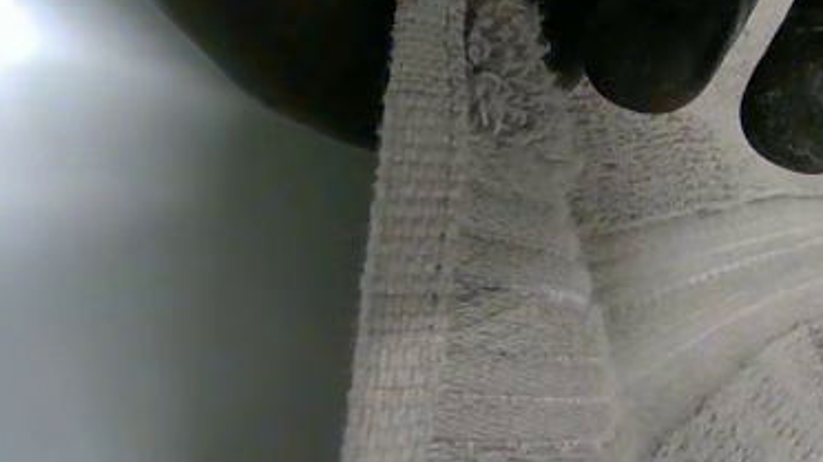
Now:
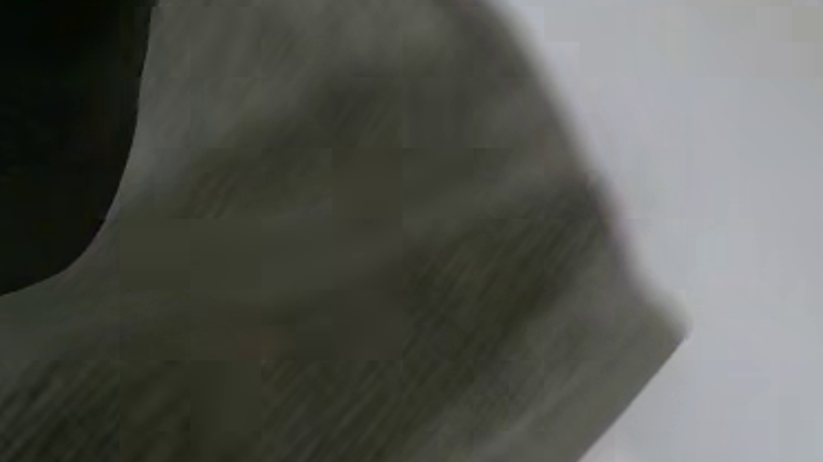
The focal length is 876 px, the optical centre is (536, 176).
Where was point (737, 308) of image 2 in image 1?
out of view
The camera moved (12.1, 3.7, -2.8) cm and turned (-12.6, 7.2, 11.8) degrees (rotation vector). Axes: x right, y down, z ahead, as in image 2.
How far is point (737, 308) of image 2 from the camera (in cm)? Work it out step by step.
Match in image 1: out of view, so can't triangulate
Depth ≈ 35.5 cm
